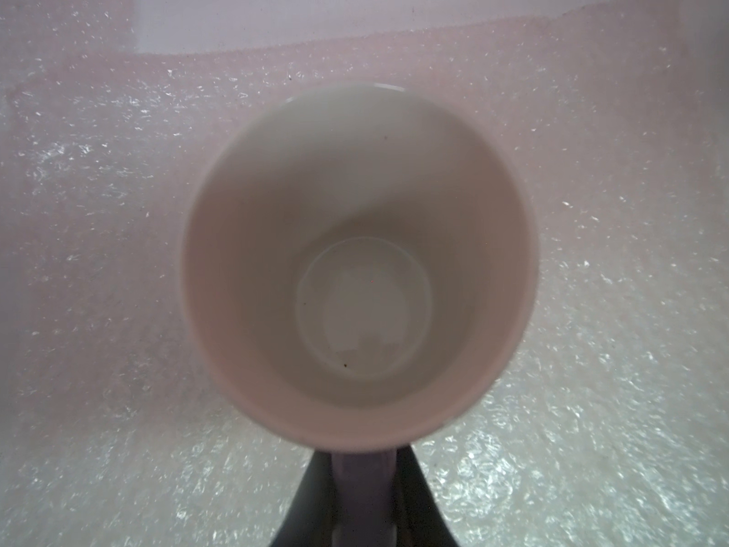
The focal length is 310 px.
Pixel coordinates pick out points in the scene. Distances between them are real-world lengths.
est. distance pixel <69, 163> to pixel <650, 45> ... 36 cm
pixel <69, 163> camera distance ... 18 cm
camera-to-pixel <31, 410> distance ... 16 cm
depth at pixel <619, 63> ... 19 cm
